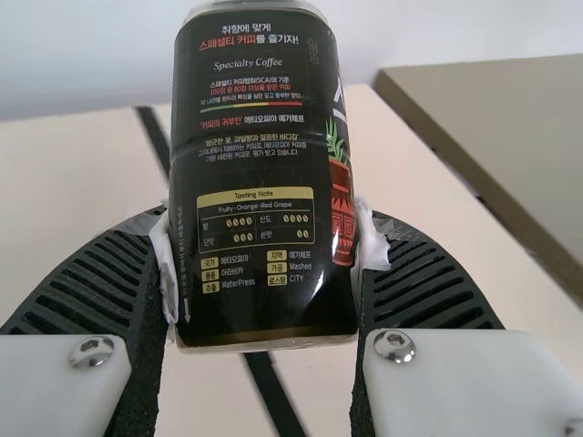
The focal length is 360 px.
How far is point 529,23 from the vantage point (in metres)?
0.686

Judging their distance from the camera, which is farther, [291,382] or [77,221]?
[77,221]

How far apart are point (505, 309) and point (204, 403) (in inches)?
11.32

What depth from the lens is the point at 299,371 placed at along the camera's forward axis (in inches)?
10.28

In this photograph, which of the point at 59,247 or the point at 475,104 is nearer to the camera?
the point at 59,247

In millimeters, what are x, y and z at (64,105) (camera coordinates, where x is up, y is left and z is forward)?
(131, 264, 410)

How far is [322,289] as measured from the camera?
95 mm

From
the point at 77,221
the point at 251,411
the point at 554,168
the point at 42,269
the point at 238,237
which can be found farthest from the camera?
the point at 554,168

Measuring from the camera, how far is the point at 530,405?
5.4 cm

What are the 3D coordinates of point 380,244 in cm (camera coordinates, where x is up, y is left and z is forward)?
(-0.7, -2.4, 9.6)

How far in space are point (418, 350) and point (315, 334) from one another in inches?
1.41

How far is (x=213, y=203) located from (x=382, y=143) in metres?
0.391

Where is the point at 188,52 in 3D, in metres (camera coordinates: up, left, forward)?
(0.050, 0.031, 0.107)

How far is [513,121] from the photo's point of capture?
22.77 inches

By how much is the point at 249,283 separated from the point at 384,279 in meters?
0.034

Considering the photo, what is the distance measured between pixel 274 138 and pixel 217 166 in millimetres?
18

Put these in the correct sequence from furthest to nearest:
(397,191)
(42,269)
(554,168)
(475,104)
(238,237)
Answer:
(475,104) > (554,168) > (397,191) > (42,269) > (238,237)

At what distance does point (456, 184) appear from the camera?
0.441 m

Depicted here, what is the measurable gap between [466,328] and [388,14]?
1.821 ft

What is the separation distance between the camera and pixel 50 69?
0.379 meters

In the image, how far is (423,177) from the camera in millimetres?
432

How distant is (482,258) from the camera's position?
0.377 m

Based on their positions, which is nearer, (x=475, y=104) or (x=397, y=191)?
(x=397, y=191)
